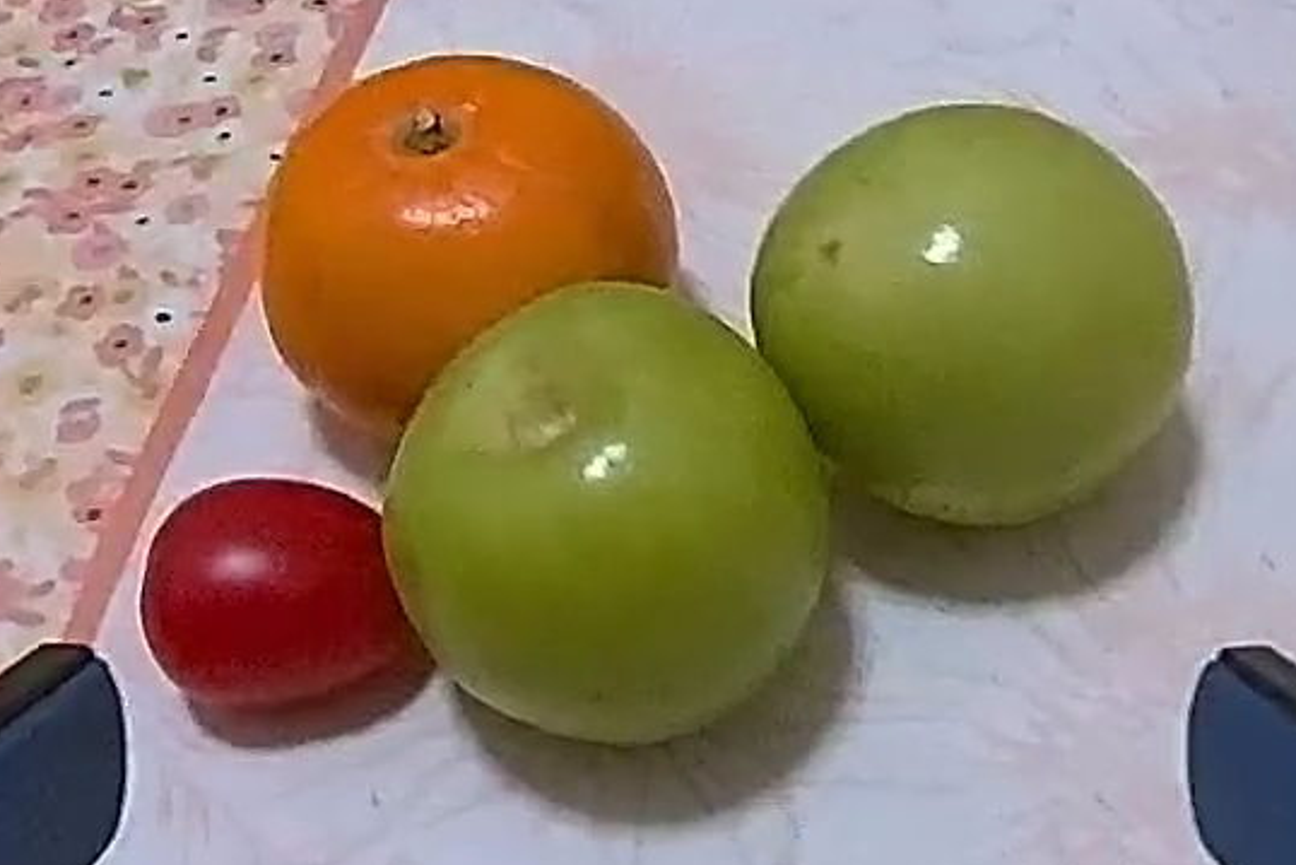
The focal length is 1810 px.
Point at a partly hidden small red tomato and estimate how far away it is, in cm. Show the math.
Location: (261, 603)
Edges: (232, 482), (302, 708)
Apparent size = √((302 − 232)² + (708 − 482)²) = 237 px
True size ≈ 3.1 cm
Depth = focal length × true size ÷ apparent size = 1810 × 3.1 ÷ 237 = 23.7 cm
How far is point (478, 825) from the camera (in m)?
0.217
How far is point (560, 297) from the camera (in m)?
0.216
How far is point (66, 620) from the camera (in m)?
0.246
